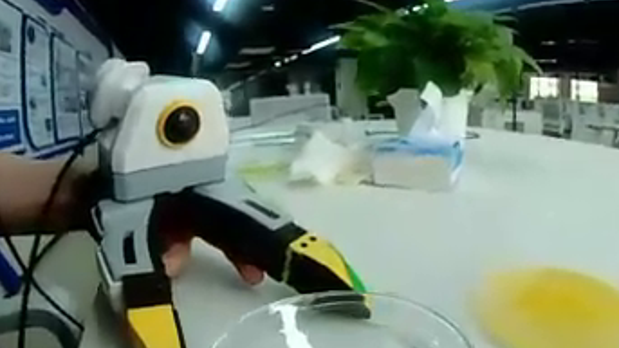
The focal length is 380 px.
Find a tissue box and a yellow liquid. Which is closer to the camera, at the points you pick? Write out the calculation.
Tissue box: pixel (406, 163), depth: about 45.2 cm
Yellow liquid: pixel (558, 316), depth: about 17.7 cm
Depths: 17.7 < 45.2
Closer: yellow liquid
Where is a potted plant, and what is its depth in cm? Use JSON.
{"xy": [459, 49], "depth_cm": 57.1}
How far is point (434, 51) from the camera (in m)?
0.58
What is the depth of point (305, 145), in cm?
52.8
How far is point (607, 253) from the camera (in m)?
0.25
